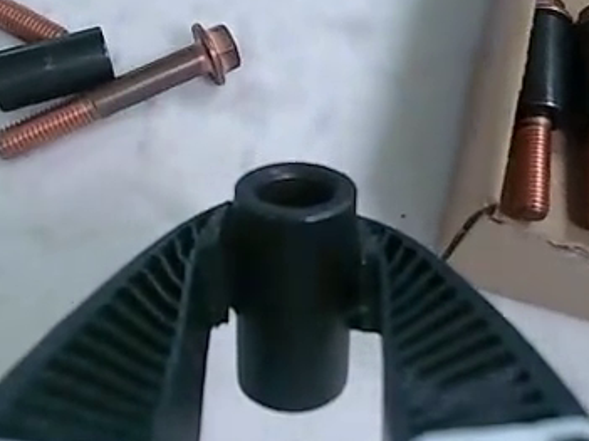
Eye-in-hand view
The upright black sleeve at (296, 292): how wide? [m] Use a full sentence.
The width of the upright black sleeve at (296, 292) is 0.021 meters.
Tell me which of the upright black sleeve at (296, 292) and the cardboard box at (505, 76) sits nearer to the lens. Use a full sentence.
Of the upright black sleeve at (296, 292) and the cardboard box at (505, 76), the camera is closer to the upright black sleeve.
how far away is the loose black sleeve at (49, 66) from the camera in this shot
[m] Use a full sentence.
The loose black sleeve at (49, 66) is at a depth of 0.217 meters.
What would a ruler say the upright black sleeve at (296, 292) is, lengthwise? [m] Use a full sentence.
The longest visible dimension of the upright black sleeve at (296, 292) is 0.042 meters.
